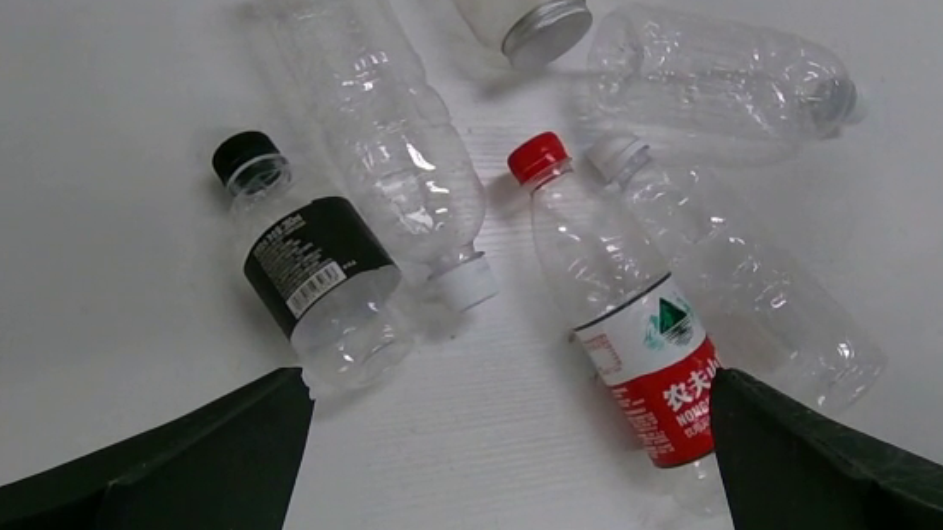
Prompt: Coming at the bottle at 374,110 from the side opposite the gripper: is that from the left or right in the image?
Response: left

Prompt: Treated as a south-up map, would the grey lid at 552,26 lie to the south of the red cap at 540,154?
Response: yes

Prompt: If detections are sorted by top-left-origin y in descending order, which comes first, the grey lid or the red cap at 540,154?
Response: the red cap

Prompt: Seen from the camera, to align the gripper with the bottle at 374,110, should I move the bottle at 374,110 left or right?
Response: right

